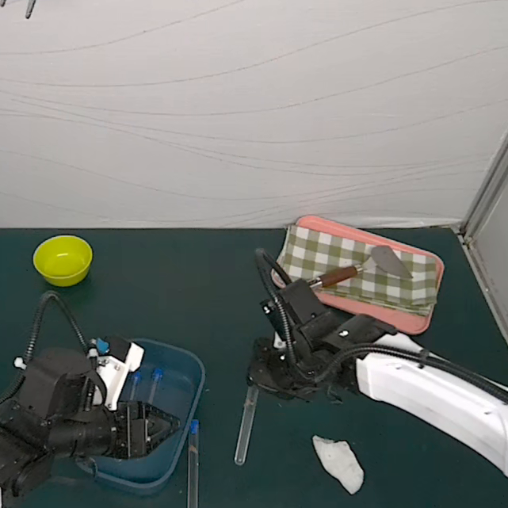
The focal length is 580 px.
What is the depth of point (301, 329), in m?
0.681
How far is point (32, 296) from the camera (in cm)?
113.0
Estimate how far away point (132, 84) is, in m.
1.007
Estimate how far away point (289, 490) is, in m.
0.892
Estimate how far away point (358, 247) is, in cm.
119.9
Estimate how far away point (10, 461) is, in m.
0.566
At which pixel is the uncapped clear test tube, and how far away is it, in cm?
(194, 459), 90.9 cm
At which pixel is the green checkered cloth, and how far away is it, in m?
(319, 252), 1.199 m
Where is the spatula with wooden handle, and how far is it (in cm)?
(385, 257), 118.6 cm
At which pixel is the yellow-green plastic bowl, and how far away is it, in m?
(62, 260), 1.151 m
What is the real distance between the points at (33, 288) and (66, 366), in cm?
55.2
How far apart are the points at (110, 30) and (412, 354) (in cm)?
68.6
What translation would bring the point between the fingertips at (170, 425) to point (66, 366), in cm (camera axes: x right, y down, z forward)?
-11.0, -9.8, -14.4
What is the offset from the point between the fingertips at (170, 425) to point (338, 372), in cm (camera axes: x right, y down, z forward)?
18.3, -9.1, -13.6
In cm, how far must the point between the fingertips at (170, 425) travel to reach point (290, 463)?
25.0
